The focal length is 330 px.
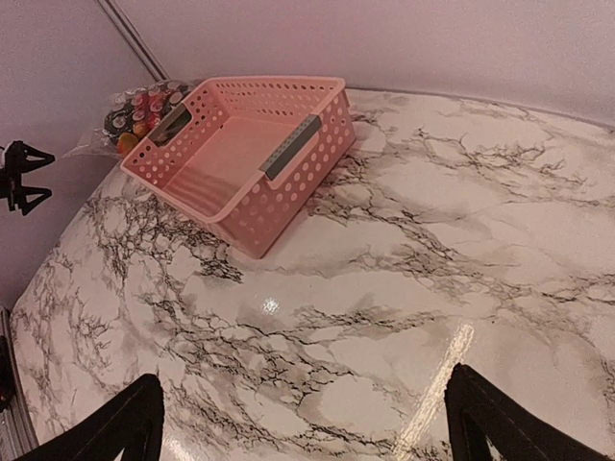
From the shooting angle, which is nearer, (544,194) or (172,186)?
(544,194)

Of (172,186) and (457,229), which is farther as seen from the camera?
(172,186)

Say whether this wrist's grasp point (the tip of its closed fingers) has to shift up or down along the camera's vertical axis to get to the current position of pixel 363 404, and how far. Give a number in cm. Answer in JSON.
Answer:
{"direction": "down", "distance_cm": 8.0}

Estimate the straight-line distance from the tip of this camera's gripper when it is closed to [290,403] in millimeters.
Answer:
172

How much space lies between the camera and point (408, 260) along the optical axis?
27.4 centimetres

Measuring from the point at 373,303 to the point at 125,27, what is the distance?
0.848 m

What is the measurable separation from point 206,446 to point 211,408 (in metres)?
0.036

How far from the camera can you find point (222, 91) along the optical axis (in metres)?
0.501

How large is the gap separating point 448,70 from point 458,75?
1.5 centimetres

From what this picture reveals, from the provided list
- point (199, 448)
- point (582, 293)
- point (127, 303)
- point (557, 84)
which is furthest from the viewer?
point (127, 303)

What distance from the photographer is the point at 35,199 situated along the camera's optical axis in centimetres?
52.7

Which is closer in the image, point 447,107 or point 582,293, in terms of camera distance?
point 582,293

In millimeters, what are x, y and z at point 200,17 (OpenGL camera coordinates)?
(-189, 400, -526)

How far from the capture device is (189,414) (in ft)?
0.870

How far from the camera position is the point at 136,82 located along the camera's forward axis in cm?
74.3

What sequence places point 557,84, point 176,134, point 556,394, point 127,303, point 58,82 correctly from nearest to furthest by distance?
point 556,394 → point 557,84 → point 127,303 → point 176,134 → point 58,82

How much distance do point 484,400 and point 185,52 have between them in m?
0.785

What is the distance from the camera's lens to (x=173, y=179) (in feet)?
1.677

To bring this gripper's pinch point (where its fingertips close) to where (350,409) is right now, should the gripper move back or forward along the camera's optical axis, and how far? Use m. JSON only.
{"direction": "forward", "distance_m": 0.127}

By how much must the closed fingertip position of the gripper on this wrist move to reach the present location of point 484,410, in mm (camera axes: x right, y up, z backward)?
(50, 1, 22)

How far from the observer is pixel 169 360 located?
0.310 m

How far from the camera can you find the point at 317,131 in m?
0.327

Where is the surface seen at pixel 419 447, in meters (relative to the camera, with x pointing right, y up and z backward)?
(0.083, -0.152, -0.185)

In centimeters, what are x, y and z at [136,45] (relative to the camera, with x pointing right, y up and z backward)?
(-41.7, 46.8, -69.2)

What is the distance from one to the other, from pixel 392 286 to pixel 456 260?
5.9 cm

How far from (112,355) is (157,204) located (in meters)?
0.246

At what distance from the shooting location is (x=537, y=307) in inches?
7.98
